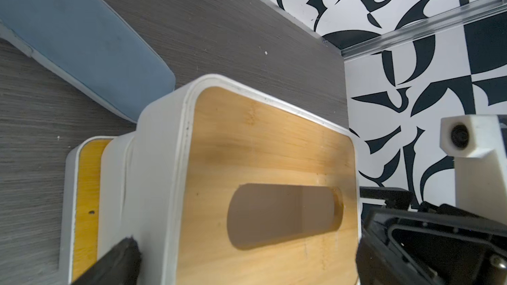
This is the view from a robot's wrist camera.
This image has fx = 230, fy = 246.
If the items were numbered upward starting from the bottom of the picture, which of the yellow strip or the blue-grey soft pouch gets the smaller number? -> the yellow strip
Scanning the photo bottom row first and moving up, which gets encountered later, the blue-grey soft pouch or the yellow strip? -> the blue-grey soft pouch
Is 'go right' good advice for getting the gripper to the yellow strip, judging by the camera view? -> no
Scanning the gripper right-to-left across the camera view, does it line up with the blue-grey soft pouch before or after crossing where it is now? -> after
